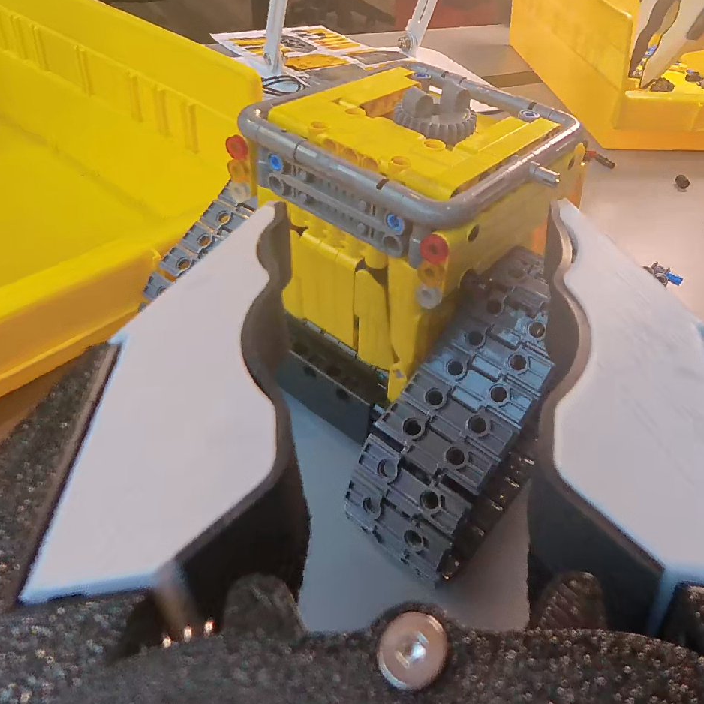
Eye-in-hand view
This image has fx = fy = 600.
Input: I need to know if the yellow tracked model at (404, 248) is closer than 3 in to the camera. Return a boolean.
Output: False
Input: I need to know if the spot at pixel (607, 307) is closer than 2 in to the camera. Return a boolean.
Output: False
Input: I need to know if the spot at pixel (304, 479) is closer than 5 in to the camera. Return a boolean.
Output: False
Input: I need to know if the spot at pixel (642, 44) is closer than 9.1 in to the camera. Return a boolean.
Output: False
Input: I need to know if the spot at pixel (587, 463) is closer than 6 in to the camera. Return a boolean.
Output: True
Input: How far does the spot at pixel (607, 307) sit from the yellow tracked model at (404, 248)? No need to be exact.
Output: 3 in
